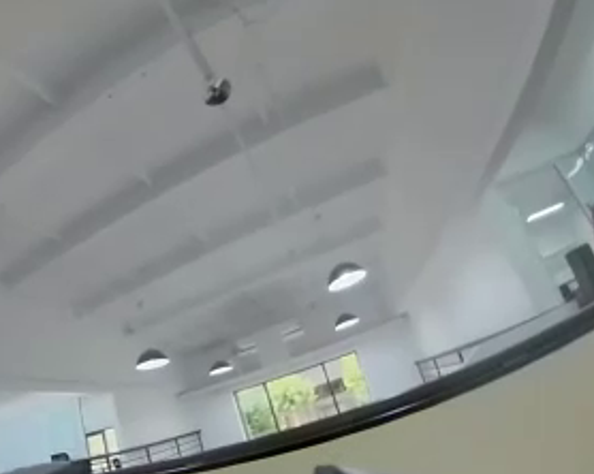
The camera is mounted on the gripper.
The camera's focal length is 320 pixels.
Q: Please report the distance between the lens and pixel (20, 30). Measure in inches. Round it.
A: 62 inches
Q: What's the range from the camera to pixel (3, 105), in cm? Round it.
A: 185 centimetres
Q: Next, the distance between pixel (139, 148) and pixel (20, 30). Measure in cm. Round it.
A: 153 centimetres
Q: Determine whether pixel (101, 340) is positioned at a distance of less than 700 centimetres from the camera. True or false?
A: true
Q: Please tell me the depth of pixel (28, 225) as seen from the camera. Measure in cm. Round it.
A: 285 centimetres
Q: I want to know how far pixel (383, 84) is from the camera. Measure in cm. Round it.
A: 358 centimetres
